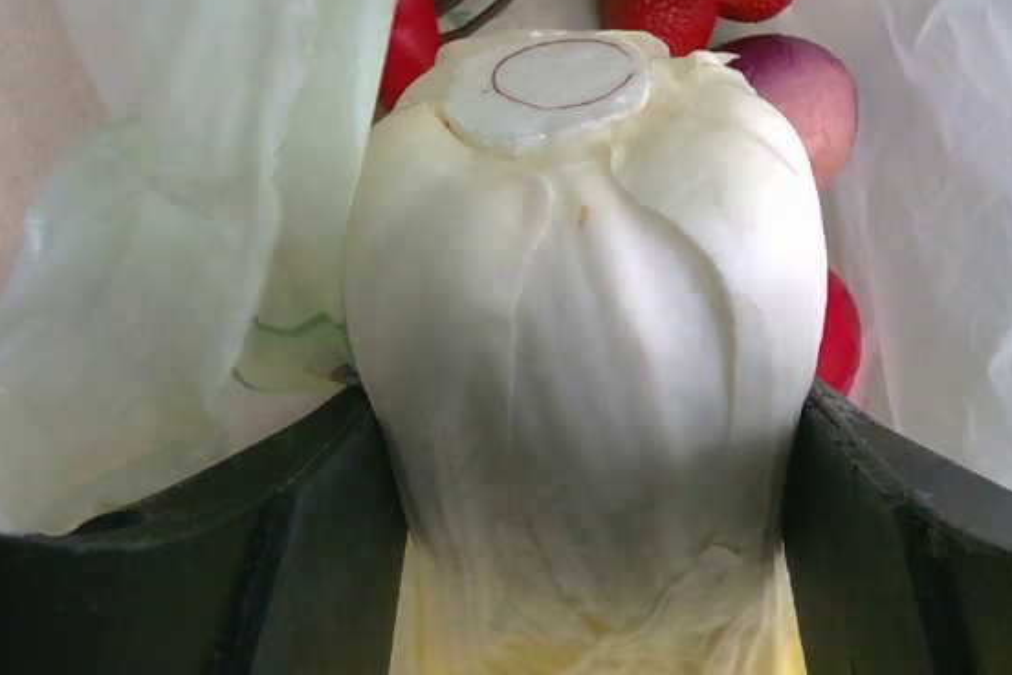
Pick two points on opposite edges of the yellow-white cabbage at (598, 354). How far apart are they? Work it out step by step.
Physical size ≈ 5.8 cm
Edges: (354, 354), (816, 354)
Size in pixels = 816 − 354 = 462 px
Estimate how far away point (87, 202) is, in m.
0.118
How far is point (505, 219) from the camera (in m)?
0.092
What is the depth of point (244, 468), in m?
0.090
